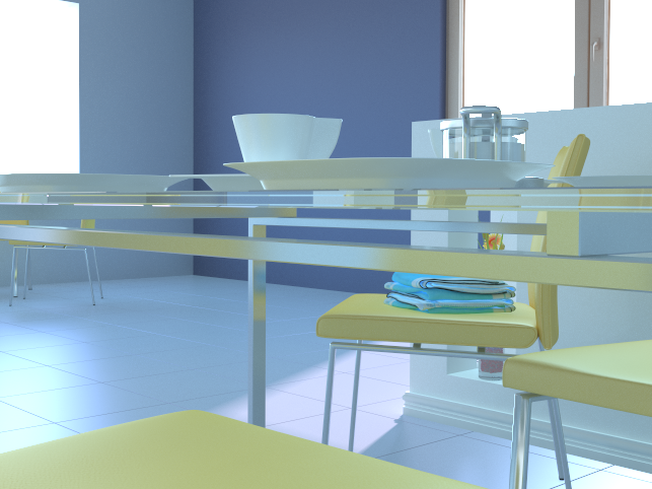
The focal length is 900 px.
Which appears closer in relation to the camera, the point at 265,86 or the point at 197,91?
the point at 265,86

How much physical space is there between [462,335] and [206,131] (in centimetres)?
553

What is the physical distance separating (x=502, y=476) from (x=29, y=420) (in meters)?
1.24

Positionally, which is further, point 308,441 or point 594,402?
point 594,402

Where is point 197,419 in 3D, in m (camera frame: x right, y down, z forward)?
(-0.12, 0.16, 0.83)

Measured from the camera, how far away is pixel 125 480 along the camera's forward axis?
2.18 ft

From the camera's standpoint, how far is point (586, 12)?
454cm

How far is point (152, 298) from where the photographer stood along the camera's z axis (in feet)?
17.5

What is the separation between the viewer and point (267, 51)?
6325 mm

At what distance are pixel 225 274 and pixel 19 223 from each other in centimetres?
162

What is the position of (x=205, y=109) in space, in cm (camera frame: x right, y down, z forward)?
(-93, -104, 689)

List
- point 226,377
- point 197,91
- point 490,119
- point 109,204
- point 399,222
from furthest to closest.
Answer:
point 197,91 → point 226,377 → point 399,222 → point 490,119 → point 109,204

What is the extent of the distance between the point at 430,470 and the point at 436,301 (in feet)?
1.64

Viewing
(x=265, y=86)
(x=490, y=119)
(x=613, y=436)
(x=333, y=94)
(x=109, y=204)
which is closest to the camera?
(x=109, y=204)

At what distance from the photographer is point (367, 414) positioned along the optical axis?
2.48 meters

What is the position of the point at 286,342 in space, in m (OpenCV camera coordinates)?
(-0.16, 0.40, 3.72)

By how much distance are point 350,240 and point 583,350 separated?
454 centimetres

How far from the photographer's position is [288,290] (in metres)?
5.88

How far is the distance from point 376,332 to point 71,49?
5.41 meters

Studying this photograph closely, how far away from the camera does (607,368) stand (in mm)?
1113

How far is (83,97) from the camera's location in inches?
251

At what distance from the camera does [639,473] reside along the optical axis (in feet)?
6.44

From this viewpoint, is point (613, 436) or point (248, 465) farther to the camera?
point (613, 436)
